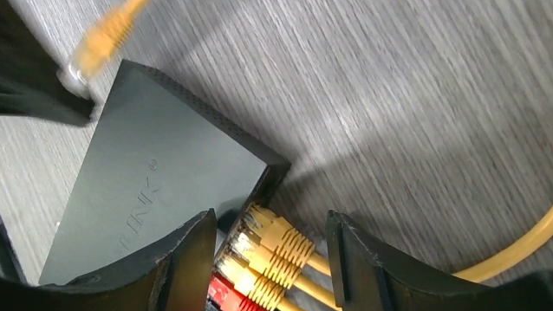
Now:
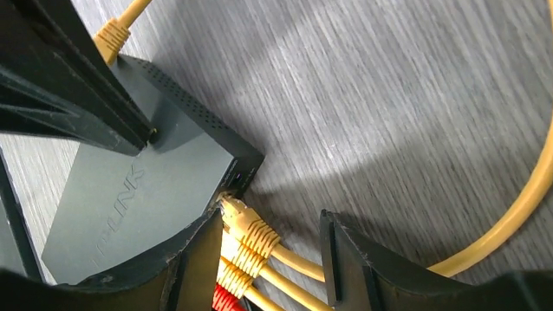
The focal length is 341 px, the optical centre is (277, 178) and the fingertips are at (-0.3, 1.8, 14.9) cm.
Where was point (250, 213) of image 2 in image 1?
[282, 222]
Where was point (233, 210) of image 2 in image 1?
[264, 220]
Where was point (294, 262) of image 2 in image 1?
[328, 270]
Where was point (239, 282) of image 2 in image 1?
[272, 295]
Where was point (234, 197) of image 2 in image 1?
[262, 206]
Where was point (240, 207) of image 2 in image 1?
[271, 217]
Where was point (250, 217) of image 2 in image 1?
[284, 226]
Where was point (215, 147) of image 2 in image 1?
[245, 153]
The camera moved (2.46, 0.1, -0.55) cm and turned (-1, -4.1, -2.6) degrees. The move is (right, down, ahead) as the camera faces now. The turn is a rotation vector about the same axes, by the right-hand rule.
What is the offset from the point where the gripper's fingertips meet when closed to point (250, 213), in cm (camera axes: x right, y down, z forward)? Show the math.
In image 1: (282, 222)
Lens distortion: small
With the camera's turn undone = (282, 222) rotated by (1, 4.1, 2.6) degrees = (305, 217)
Shift in x = 305 - 250 = 55 px
Pixels from centre = 305 - 277 = 28 px
Depth = (focal length × move right - pixels from centre × move ahead) / shift = (341 × 2.46 - 28 × (-0.55)) / 55 = (838.86 - (-15.4)) / 55 = 854.26 / 55 = 15.5 cm
Right of the camera = (x - centre x) × depth / focal length = (250 - 277) × 15.5 / 341 = -1.2 cm
Down from the camera = (y - centre y) × depth / focal length = (213 - 178) × 15.5 / 341 = 1.6 cm
Offset = (right, down, depth) - fingertips = (-1.2, 1.6, 15.5) - (-0.3, 1.8, 14.9) = (-0.9, -0.2, 0.6) cm
Between the fingers? maybe
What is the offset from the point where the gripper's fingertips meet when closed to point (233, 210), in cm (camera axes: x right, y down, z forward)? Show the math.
In image 1: (264, 220)
Lens distortion: small
With the camera's turn undone = (264, 220) rotated by (1, 4.1, 2.6) degrees = (287, 214)
Shift in x = 287 - 233 = 54 px
Pixels from centre = 287 - 277 = 10 px
Depth = (focal length × move right - pixels from centre × move ahead) / shift = (341 × 2.46 - 10 × (-0.55)) / 54 = (838.86 - (-5.5)) / 54 = 844.36 / 54 = 15.6 cm
Right of the camera = (x - centre x) × depth / focal length = (233 - 277) × 15.6 / 341 = -2.0 cm
Down from the camera = (y - centre y) × depth / focal length = (210 - 178) × 15.6 / 341 = 1.5 cm
Offset = (right, down, depth) - fingertips = (-2.0, 1.5, 15.6) - (-0.3, 1.8, 14.9) = (-1.7, -0.3, 0.7) cm
Between the fingers? maybe
